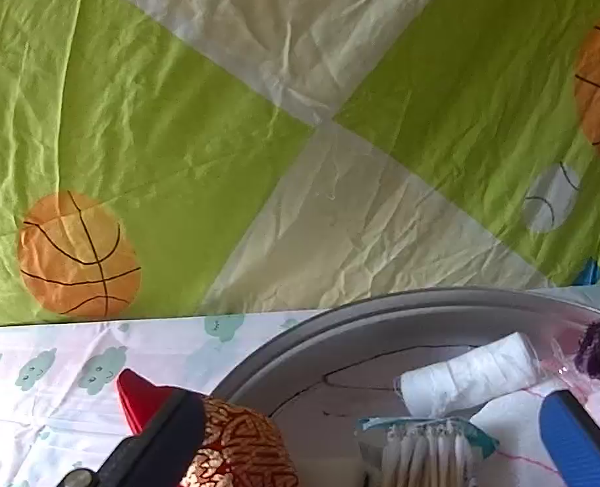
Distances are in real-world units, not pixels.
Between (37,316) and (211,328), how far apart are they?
223mm

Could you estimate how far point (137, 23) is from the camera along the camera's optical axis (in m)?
0.263

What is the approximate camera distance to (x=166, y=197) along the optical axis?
324 millimetres

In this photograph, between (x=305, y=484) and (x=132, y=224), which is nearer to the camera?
(x=305, y=484)

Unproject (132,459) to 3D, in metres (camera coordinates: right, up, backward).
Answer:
(-0.039, -0.045, -0.074)

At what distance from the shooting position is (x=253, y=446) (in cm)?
12.2

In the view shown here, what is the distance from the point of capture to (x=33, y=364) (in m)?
0.340

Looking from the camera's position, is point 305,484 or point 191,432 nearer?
point 191,432

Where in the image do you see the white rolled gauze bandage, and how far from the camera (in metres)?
[469,374], 0.203 metres

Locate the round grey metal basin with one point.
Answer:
(357,316)

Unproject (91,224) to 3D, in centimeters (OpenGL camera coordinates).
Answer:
(-19.0, 2.1, -32.9)

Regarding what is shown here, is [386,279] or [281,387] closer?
[281,387]

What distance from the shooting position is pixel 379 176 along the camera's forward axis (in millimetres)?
334

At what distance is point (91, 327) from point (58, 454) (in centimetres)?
17.3

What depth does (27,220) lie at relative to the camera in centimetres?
32.6

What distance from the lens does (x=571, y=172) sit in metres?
0.310

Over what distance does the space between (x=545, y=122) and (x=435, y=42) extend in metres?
0.125

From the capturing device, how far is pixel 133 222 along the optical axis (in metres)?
0.333

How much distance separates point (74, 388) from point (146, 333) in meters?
0.093
